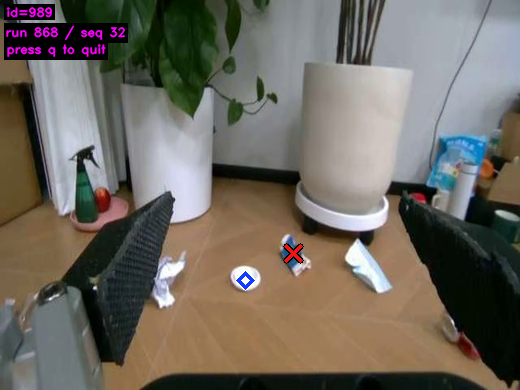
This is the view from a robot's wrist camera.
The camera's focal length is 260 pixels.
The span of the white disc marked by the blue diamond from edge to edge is 10.0 cm.
